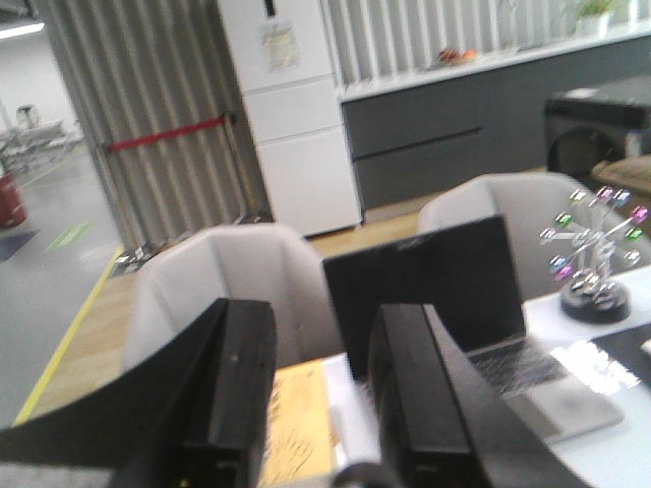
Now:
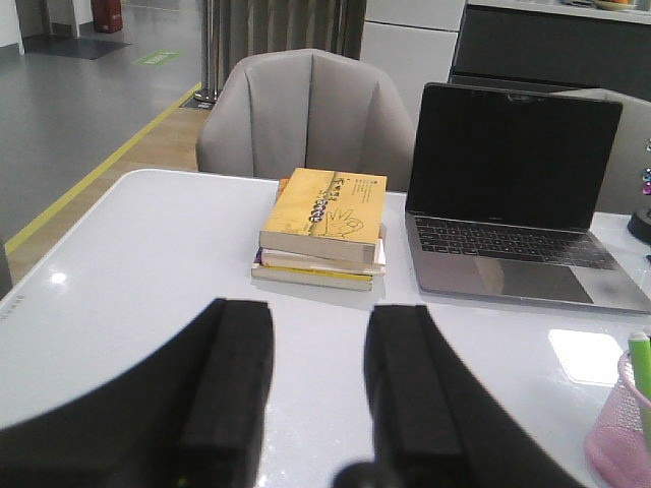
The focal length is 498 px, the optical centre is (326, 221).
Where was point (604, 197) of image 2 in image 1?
[528, 271]
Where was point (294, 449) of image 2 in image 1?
out of view
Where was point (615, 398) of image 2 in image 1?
out of view
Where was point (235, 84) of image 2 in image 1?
[144, 295]
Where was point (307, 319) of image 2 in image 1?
out of view
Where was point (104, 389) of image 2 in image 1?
on the gripper
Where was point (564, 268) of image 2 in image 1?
[521, 398]
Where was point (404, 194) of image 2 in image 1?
[344, 355]
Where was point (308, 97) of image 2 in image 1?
[221, 276]
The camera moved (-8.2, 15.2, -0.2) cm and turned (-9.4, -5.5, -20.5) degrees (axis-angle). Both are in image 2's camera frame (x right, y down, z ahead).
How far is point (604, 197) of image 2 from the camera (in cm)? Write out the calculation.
Match in image 1: (528, 271)
Lens distortion: small
With the camera's turn undone = (528, 271) rotated by (9.4, 5.5, 20.5) degrees = (564, 269)
Disparity in y = 269 − 197 = 72 px
Pixels from centre = 269 − 221 = 48 px
Depth = (focal length × move down − pixels from centre × move ahead) / disparity = (498 × 15.2 − 48 × (-0.2)) / 72 = (7569.6 − (-9.6)) / 72 = 7579.2 / 72 = 105.3 cm
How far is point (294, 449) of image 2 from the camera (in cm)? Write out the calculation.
Match in image 1: out of view, so can't triangulate
Estimated depth ≈ 42.2 cm
